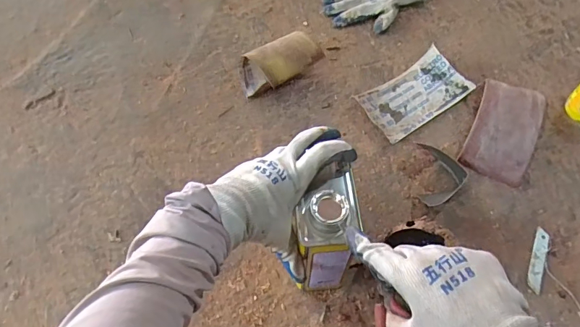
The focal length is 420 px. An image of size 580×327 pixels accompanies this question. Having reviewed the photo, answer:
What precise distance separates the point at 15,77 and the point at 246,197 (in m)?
0.583

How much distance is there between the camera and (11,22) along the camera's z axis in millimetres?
770

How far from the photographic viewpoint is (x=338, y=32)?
78.6 centimetres

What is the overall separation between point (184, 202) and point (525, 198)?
0.513 meters

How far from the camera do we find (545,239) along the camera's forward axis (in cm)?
58.0

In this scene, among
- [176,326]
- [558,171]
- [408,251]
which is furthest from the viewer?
[558,171]

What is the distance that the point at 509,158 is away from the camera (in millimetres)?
625

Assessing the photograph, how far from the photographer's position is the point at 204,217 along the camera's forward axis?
33.0 cm

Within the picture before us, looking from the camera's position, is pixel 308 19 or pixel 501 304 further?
pixel 308 19

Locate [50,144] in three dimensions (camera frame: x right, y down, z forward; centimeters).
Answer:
(-37.1, -3.0, 64.8)

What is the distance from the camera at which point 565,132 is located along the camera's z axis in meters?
0.671

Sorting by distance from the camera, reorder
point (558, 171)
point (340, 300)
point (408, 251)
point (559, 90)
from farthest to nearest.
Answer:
1. point (559, 90)
2. point (558, 171)
3. point (340, 300)
4. point (408, 251)

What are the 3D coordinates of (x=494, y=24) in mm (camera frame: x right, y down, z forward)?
(388, -263, 795)

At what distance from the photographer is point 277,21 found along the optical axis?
794 millimetres

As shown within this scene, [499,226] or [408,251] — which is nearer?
[408,251]

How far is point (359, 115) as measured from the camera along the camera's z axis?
2.266 ft

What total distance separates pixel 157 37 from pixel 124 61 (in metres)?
0.079

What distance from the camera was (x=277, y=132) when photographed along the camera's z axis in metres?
0.669

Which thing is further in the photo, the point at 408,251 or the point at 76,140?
the point at 76,140

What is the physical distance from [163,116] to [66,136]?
0.151 metres

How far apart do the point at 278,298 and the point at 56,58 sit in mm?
573

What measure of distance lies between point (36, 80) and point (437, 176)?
2.227 feet

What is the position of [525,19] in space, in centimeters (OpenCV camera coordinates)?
(45.4, -27.8, 80.8)
